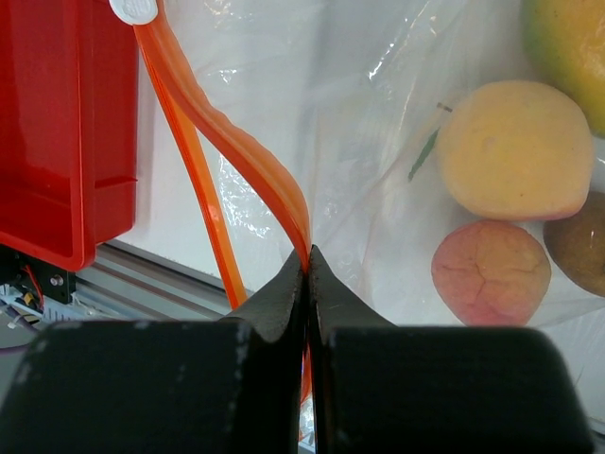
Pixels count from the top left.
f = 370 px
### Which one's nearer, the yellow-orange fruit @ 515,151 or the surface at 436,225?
Measured from the camera, the closer of the yellow-orange fruit @ 515,151 and the surface at 436,225 is the yellow-orange fruit @ 515,151.

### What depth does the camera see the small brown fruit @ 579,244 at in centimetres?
The scene depth at the small brown fruit @ 579,244 is 22.1 cm.

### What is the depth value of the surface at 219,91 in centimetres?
The distance between the lens and the surface at 219,91 is 29.7 cm.

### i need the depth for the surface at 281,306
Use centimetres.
Relative to the camera, the surface at 281,306 sits at a depth of 9.1 cm.

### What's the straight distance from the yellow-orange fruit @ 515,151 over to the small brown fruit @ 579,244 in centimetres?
Measured point to point, the yellow-orange fruit @ 515,151 and the small brown fruit @ 579,244 are 7.8 cm apart.

